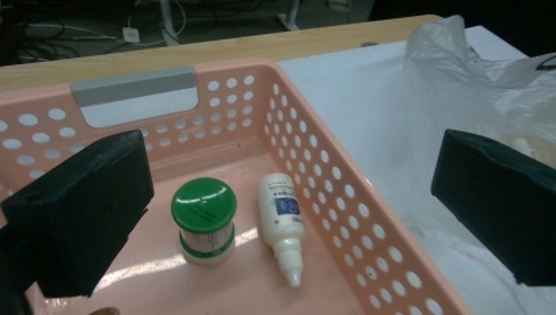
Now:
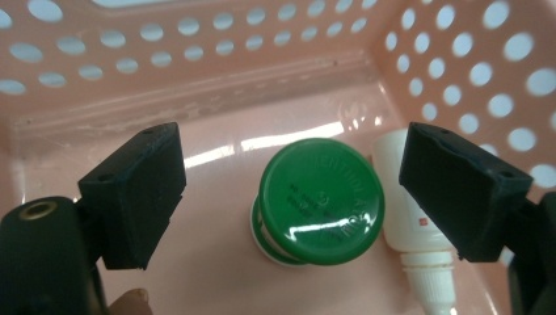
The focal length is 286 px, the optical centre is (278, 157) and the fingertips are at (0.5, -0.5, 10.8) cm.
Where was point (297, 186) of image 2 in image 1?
[191, 200]
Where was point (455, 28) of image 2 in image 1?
[284, 119]
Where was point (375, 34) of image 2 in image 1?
[259, 127]
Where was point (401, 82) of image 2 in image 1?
[276, 151]
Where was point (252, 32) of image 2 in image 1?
[180, 132]
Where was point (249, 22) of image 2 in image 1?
[177, 128]
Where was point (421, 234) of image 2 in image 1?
[277, 229]
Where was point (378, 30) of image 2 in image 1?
[259, 125]
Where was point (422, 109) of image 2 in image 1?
[286, 165]
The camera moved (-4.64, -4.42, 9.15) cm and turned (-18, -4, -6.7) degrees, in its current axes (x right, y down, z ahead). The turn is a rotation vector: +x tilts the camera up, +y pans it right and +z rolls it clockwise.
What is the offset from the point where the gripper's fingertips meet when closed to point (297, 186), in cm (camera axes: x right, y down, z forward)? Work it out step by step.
In image 1: (191, 200)
Lens distortion: small
Corrected for the turn = (191, 200) rotated by (18, 4, 6.7) degrees = (213, 100)
Parallax in y = 100 − 186 = -86 px
Pixels from centre = 100 − 157 = -57 px
Depth = (focal length × move down − pixels from centre × move ahead) / parallax = (286 × (-4.42) − (-57) × 9.15) / (-86) = (-1264.12 − (-521.55)) / (-86) = -742.57 / (-86) = 8.6 cm
Right of the camera = (x − centre x) × depth / focal length = (297 − 278) × 8.6 / 286 = 0.6 cm
Down from the camera = (y − centre y) × depth / focal length = (186 − 157) × 8.6 / 286 = 0.9 cm
Offset = (right, down, depth) − fingertips = (0.6, 0.9, 8.6) − (0.5, -0.5, 10.8) = (0.1, 1.4, -2.2) cm
Between the fingers? yes
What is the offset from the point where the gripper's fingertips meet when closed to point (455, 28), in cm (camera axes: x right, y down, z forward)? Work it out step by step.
In image 1: (284, 119)
Lens distortion: small
Corrected for the turn = (284, 119) rotated by (18, 4, 6.7) degrees = (316, 22)
Parallax in x = 316 − 455 = -139 px
Pixels from centre = 316 − 278 = 38 px
Depth = (focal length × move right − pixels from centre × move ahead) / parallax = (286 × (-4.64) − 38 × 9.15) / (-139) = (-1327.04 − 347.7) / (-139) = -1674.74 / (-139) = 12.0 cm
Right of the camera ≈ 7.5 cm
Down from the camera ≈ -5.6 cm
Offset = (right, down, depth) − fingertips = (7.5, -5.6, 12.0) − (0.5, -0.5, 10.8) = (7.0, -5.1, 1.2) cm
Between the fingers? no
